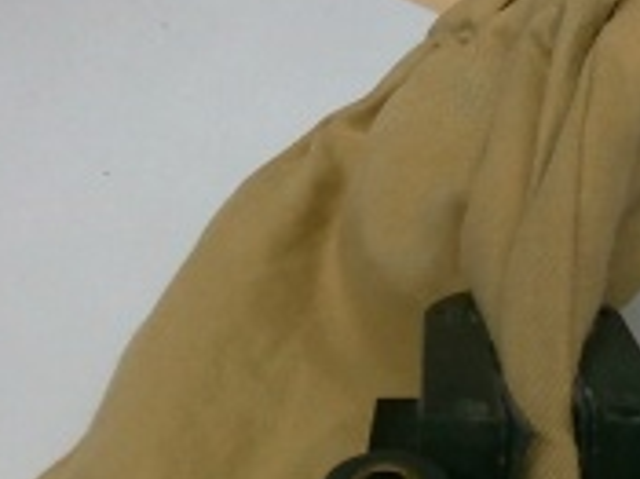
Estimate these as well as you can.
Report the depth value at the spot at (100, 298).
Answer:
0.225 m
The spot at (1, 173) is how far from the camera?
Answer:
0.262 m
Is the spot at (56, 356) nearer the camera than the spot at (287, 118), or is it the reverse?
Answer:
the spot at (56, 356)
